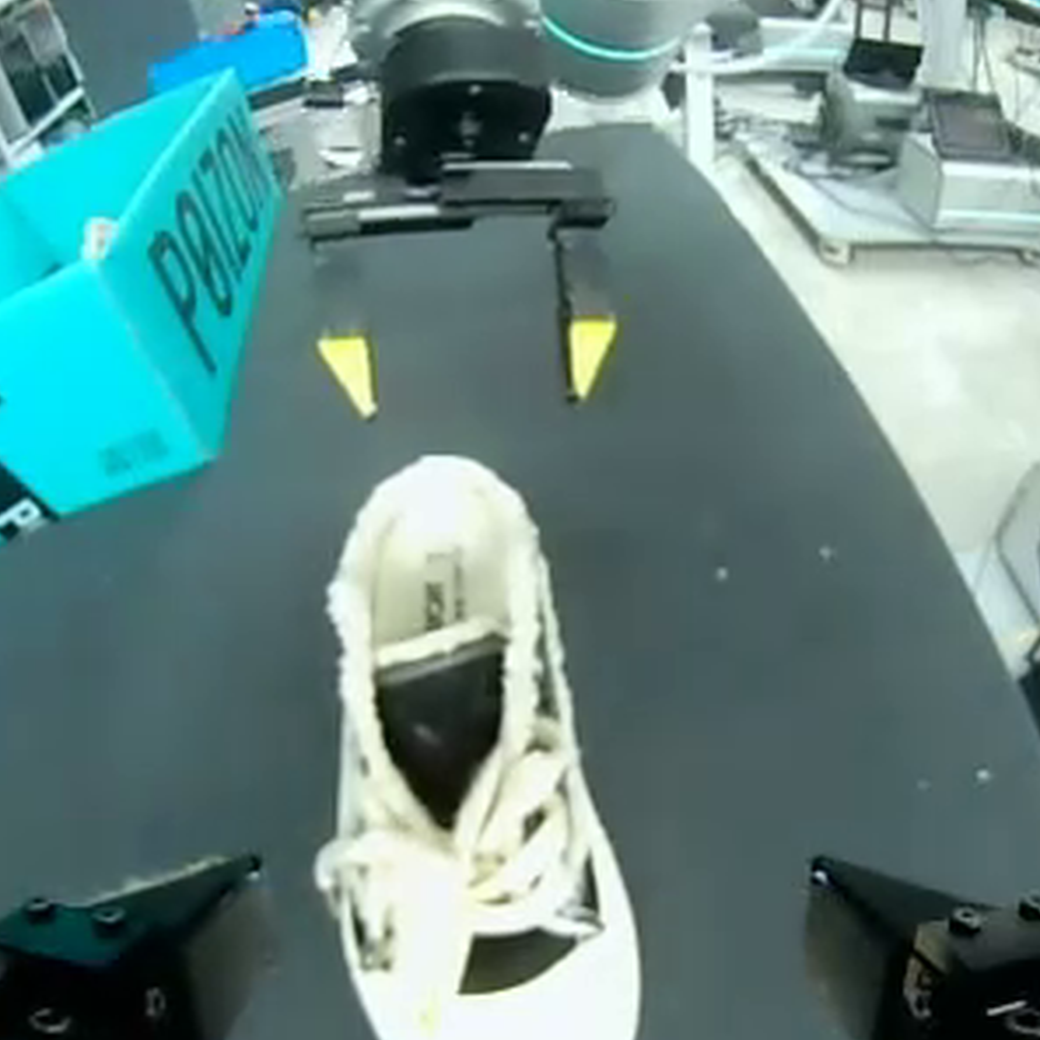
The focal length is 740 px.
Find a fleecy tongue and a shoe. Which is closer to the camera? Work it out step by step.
Fleecy tongue: at (435, 698), depth ≈ 21.6 cm
Shoe: at (467, 877), depth ≈ 19.1 cm
Comparison: 19.1 < 21.6
Closer: shoe
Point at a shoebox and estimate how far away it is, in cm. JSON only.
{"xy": [47, 369], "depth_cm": 32.8}
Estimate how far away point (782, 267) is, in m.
1.64
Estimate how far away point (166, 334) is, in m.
0.37
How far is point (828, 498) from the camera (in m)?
0.34
